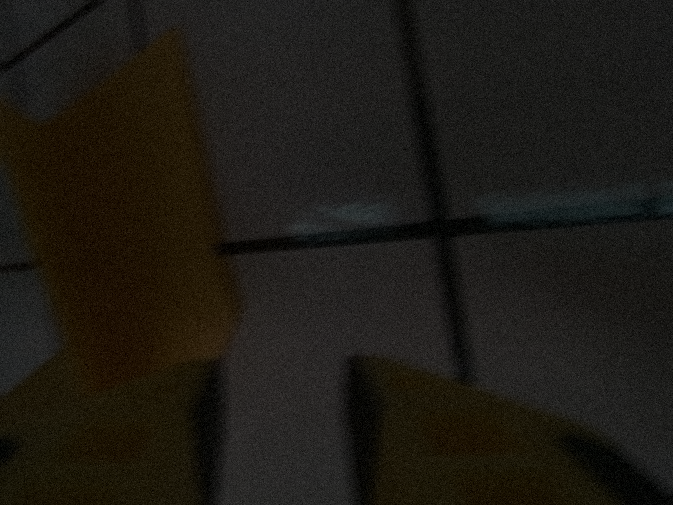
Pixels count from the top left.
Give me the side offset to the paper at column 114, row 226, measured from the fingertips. Left 65 mm.
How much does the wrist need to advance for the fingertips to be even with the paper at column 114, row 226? 111 mm.
